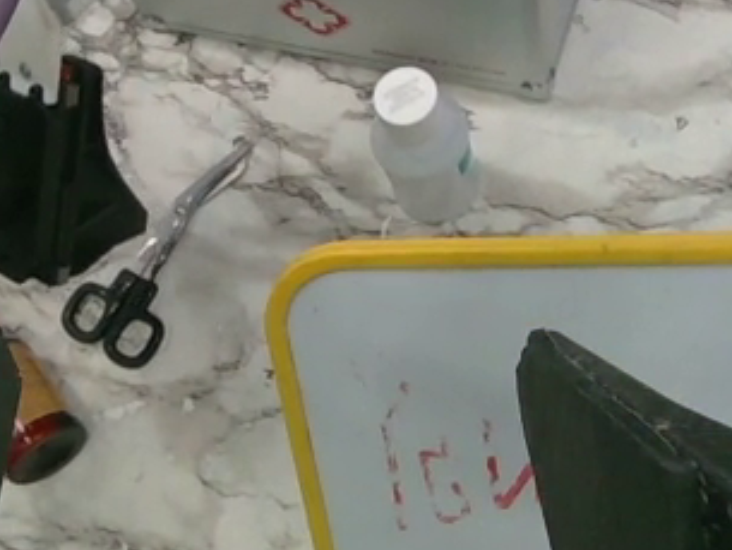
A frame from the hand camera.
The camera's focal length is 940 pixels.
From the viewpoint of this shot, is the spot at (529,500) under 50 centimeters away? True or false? True
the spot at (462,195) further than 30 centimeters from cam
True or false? True
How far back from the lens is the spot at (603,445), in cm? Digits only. 11.0
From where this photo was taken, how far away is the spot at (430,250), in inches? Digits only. 9.1
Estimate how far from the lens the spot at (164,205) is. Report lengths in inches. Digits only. 21.0
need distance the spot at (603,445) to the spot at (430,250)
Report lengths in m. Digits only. 0.124
